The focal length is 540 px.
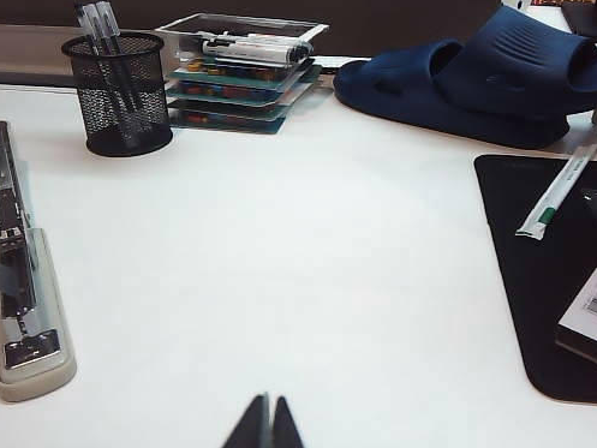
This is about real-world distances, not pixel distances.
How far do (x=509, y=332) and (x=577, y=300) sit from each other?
0.140ft

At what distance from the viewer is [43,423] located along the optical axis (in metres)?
0.279

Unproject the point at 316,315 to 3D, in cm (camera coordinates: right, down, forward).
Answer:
(1.1, 5.6, 33.8)

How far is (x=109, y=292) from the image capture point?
0.362 meters

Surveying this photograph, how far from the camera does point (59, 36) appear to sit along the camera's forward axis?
0.753 m

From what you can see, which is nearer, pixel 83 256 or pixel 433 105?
pixel 83 256

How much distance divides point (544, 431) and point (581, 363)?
0.053 meters

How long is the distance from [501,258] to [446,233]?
0.152 ft

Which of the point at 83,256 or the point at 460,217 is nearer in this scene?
the point at 83,256

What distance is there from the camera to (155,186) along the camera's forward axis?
0.479 metres

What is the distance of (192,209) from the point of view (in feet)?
1.463

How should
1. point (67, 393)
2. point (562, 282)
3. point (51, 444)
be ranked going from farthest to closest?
point (562, 282)
point (67, 393)
point (51, 444)

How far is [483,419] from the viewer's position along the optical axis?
0.272m

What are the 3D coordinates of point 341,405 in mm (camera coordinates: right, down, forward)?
(22, 92, 282)

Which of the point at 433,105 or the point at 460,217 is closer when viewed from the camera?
the point at 460,217

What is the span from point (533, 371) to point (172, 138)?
16.06 inches

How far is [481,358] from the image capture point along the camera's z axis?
30.5 cm

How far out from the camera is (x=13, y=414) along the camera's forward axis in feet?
0.929

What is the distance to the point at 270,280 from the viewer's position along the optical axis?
36.7cm

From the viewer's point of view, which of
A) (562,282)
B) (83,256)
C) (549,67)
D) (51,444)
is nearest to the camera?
(51,444)

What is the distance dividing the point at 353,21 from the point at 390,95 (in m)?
0.182

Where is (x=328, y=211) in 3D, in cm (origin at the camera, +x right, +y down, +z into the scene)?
(2.4, -1.0, 43.9)

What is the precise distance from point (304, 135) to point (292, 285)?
0.816 ft
